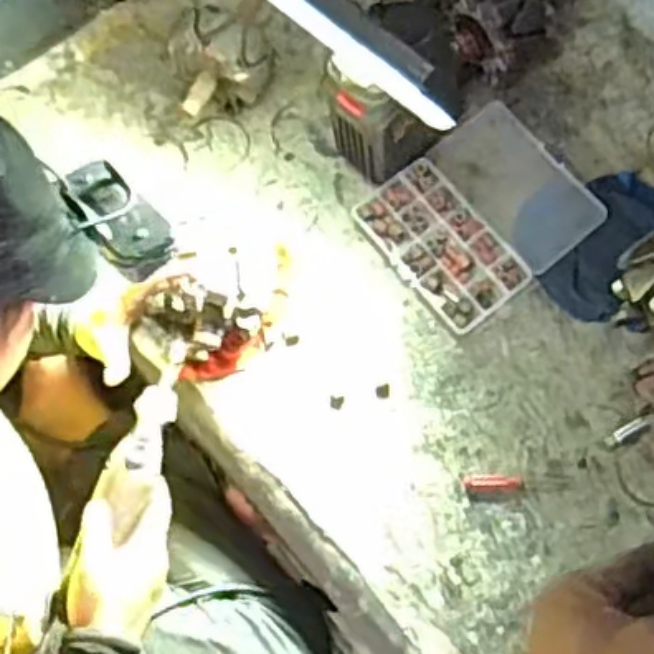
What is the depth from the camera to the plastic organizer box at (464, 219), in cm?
95.8
